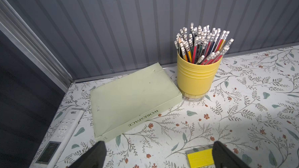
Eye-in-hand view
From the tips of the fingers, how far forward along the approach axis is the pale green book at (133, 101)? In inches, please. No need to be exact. About 9 in along the axis.
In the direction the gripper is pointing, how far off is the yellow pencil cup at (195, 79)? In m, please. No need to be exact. I'd say 0.21 m.
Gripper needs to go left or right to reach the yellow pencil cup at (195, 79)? Right, that's it.
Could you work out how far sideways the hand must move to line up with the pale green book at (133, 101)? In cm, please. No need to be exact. My estimate is 8 cm left.
